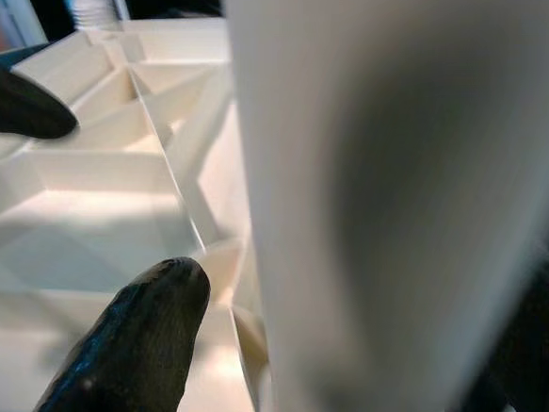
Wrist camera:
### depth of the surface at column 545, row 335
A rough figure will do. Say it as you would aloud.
Six centimetres.

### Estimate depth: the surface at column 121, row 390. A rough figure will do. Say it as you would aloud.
Six centimetres.

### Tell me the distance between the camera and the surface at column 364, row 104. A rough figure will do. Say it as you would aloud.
Six centimetres.

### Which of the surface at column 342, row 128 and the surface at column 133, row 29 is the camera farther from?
The surface at column 133, row 29.

